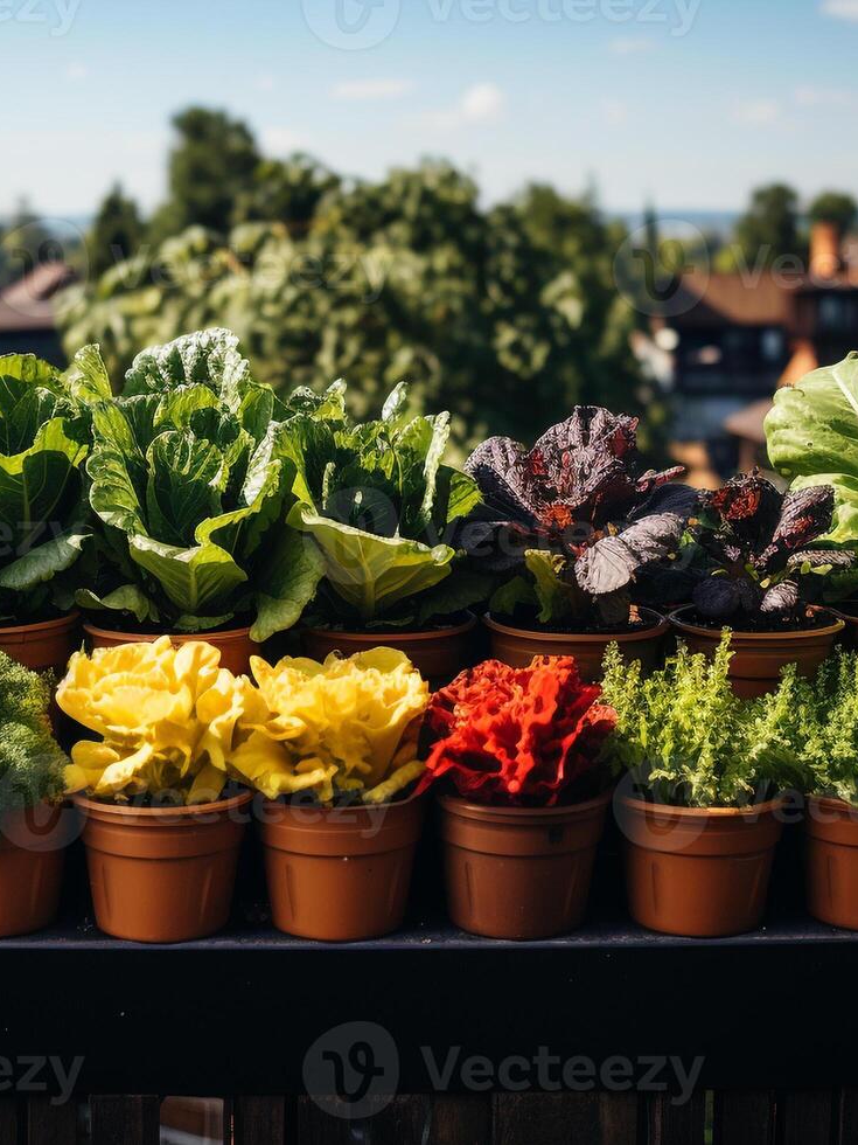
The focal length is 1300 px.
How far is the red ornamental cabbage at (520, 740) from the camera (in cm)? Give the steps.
Edges: (428, 729), (616, 729)
Real size ≈ 28.4 cm
Apparent size = 616 − 428 = 188 px
Distance from the camera = focal length × real size / apparent size = 1300 × 28.4 / 188 = 196.4 cm
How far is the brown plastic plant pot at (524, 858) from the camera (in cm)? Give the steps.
Edges: (440, 822), (606, 822)
Real size ≈ 25.3 cm
Apparent size = 606 − 440 = 166 px
Distance from the camera = focal length × real size / apparent size = 1300 × 25.3 / 166 = 198.1 cm
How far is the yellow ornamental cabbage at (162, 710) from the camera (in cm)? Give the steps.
Edges: (55, 700), (247, 700)
Real size ≈ 29.3 cm
Apparent size = 247 − 55 = 192 px
Distance from the camera = focal length × real size / apparent size = 1300 × 29.3 / 192 = 198.4 cm
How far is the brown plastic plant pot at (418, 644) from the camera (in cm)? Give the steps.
Edges: (301, 643), (477, 624)
Real size ≈ 31.6 cm
Apparent size = √((477 − 301)² + (643 − 624)²) = 177 px
Distance from the camera = focal length × real size / apparent size = 1300 × 31.6 / 177 = 232.1 cm
